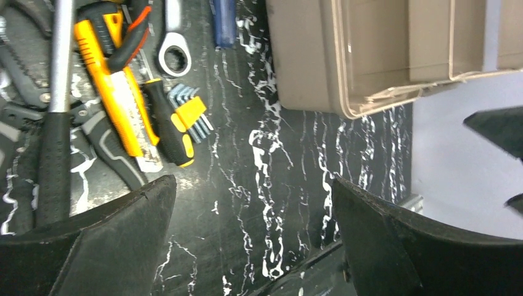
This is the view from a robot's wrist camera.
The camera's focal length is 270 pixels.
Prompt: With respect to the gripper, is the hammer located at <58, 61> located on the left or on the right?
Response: Left.

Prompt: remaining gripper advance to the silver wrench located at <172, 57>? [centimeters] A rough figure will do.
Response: About 15 centimeters.

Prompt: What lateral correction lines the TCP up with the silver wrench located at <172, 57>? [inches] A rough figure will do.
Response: Left: 3 inches.

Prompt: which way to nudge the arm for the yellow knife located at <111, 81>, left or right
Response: Left.

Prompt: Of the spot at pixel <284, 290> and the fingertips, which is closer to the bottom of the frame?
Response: The spot at pixel <284, 290>.

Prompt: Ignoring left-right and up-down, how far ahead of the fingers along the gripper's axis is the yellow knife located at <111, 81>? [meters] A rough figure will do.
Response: About 0.10 meters.

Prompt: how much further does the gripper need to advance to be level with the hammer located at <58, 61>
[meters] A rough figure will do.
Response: About 0.08 meters.

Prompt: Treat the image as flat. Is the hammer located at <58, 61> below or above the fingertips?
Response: Above.

